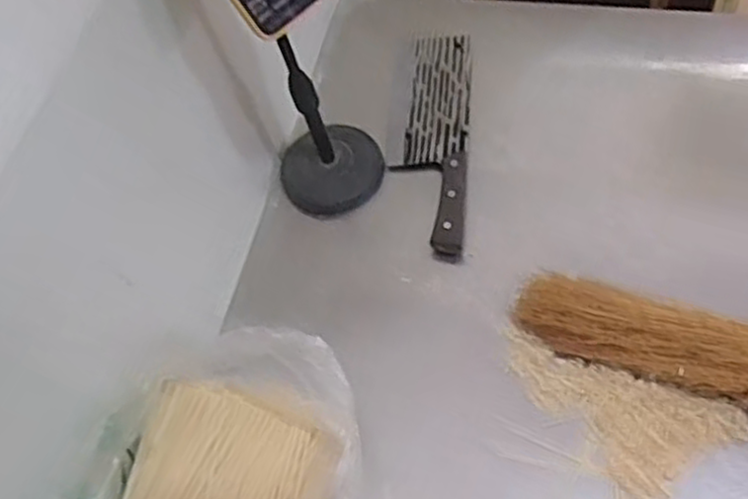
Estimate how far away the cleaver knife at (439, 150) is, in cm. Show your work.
Edges: (447, 35), (438, 260)
Actual span parallel to the image plane ≈ 25.2 cm
Span in the image = sqrt((447 - 438)^2 + (260 - 35)^2) = 225 px
Focal length ≈ 760 px
Distance = focal length * actual span / span in the image = 760 * 25.2 / 225 = 85.1 cm
